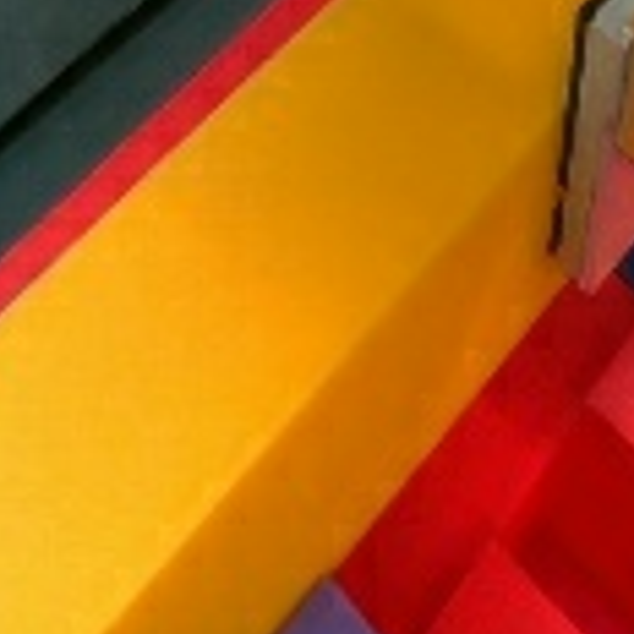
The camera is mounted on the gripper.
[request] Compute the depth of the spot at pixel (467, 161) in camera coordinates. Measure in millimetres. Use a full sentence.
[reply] Relative to the camera, the spot at pixel (467, 161) sits at a depth of 114 millimetres.
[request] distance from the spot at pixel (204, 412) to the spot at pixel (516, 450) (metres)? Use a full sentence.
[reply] The spot at pixel (516, 450) lies at a distance from the spot at pixel (204, 412) of about 0.119 metres.
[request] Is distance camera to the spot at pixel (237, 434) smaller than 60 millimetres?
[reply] No.
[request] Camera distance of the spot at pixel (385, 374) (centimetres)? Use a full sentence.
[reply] Along the camera's viewing axis, the spot at pixel (385, 374) is 11.3 centimetres out.
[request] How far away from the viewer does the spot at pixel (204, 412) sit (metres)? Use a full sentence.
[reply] Measured from the camera, the spot at pixel (204, 412) is 0.104 metres away.
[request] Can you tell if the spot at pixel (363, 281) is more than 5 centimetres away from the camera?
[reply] Yes.
